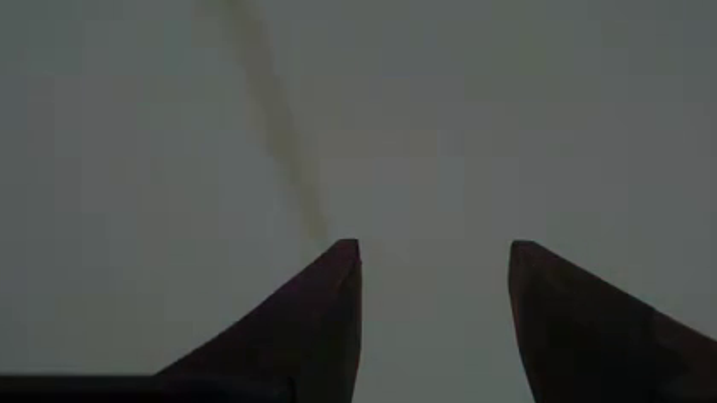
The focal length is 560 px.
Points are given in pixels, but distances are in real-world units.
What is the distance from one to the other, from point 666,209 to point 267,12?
0.714 feet

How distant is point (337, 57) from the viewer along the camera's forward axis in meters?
0.267

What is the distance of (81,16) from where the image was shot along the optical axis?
28.3cm

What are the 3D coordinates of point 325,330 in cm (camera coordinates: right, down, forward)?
(-0.4, 1.6, 7.2)

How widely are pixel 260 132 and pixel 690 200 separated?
21.7 centimetres

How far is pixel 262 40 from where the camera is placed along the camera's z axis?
271 mm

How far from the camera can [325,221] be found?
0.302 m

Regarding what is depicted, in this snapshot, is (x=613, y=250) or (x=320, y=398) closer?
(x=320, y=398)

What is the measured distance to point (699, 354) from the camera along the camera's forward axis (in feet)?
0.205

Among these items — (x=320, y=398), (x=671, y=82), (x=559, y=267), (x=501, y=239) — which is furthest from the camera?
(x=501, y=239)

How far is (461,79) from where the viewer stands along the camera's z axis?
0.261 metres

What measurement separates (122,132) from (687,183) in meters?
0.291

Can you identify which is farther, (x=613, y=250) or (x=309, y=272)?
(x=613, y=250)

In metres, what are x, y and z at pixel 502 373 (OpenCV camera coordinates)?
(0.082, 0.097, 0.318)

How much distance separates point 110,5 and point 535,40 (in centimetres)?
20.9

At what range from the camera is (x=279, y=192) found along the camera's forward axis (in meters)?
0.300

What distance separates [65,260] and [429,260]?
21.7cm

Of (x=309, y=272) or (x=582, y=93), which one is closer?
(x=309, y=272)

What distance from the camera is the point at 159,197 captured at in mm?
315

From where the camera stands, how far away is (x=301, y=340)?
0.067m

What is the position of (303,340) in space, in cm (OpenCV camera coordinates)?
(-0.6, 1.6, 6.7)

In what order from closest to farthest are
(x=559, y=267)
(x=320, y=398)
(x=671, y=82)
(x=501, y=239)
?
(x=320, y=398) → (x=559, y=267) → (x=671, y=82) → (x=501, y=239)

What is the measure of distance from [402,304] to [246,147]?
12.1 centimetres
